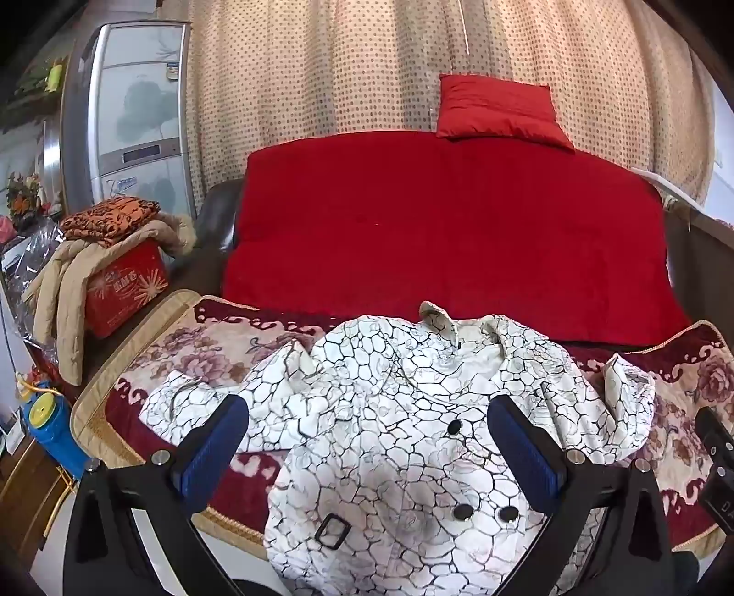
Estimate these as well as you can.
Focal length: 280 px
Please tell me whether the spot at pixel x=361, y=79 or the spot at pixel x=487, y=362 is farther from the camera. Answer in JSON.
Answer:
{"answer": "spot at pixel x=361, y=79"}
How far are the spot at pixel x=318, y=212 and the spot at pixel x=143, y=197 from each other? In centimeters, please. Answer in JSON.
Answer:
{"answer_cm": 79.3}
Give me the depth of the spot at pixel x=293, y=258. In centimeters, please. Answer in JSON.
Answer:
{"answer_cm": 70.8}
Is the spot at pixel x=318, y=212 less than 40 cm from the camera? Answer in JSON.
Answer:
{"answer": false}
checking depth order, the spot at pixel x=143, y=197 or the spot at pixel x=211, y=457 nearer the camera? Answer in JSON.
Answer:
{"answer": "spot at pixel x=211, y=457"}
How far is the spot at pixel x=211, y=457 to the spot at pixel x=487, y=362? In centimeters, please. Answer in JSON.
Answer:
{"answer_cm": 44.6}
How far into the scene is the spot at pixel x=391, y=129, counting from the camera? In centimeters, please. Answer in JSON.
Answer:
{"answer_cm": 78.9}
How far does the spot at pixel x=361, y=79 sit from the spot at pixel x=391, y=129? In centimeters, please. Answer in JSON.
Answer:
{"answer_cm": 22.4}
